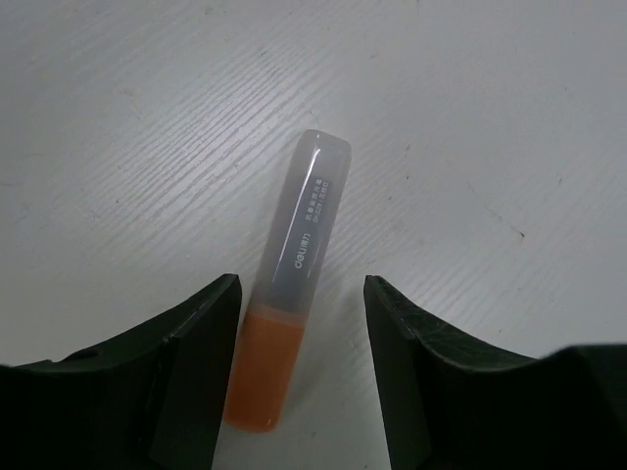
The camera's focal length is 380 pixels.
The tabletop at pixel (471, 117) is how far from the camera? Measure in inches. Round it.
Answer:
As far as I can tell, the tabletop at pixel (471, 117) is 7 inches from the camera.
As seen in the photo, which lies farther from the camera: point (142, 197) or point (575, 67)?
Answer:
Comparing point (575, 67) and point (142, 197), the more distant object is point (575, 67).
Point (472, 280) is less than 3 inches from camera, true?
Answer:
no
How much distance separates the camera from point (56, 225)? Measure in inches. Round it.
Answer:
The camera depth at point (56, 225) is 5 inches.
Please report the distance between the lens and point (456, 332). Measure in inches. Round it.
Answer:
From the viewpoint of this photo, point (456, 332) is 4 inches away.
